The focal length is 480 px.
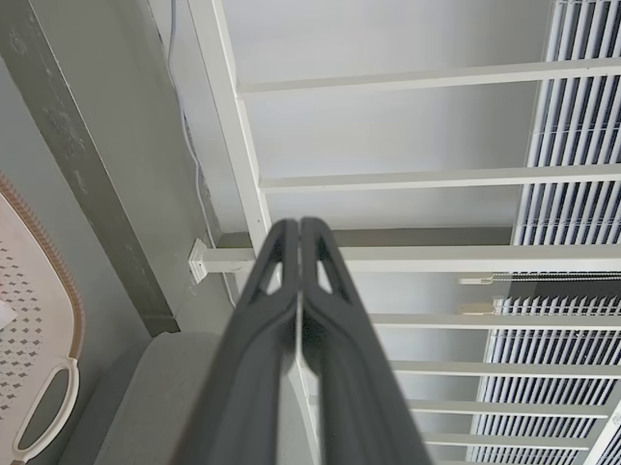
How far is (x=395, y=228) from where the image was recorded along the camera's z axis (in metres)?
1.221

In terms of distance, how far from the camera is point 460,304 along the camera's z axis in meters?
1.221

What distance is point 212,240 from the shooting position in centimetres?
113.9

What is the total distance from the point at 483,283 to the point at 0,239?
3.119 ft

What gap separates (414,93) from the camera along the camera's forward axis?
98.7 cm

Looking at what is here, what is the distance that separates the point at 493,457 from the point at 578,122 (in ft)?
3.468

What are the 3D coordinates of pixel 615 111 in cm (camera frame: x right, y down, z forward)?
(48.9, -19.5, 76.4)

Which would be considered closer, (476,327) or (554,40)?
(554,40)

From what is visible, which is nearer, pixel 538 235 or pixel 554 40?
pixel 554 40

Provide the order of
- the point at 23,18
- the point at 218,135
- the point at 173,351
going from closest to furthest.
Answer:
the point at 23,18
the point at 173,351
the point at 218,135

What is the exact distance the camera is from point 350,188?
852 mm

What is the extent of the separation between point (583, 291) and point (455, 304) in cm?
28.8

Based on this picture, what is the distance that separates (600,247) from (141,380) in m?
0.867

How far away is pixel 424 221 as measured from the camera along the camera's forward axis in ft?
3.944

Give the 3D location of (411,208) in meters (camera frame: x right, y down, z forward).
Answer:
(0.249, -0.060, 1.177)

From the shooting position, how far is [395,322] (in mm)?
1118

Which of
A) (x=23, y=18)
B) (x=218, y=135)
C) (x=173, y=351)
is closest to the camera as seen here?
(x=23, y=18)

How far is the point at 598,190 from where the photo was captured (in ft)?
2.884

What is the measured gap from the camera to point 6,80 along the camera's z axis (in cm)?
58.5

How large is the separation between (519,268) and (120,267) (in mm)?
761

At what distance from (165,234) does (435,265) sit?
0.537 metres

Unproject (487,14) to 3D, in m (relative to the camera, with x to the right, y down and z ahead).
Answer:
(0.330, -0.407, 0.872)

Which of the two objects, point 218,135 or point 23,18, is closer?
point 23,18
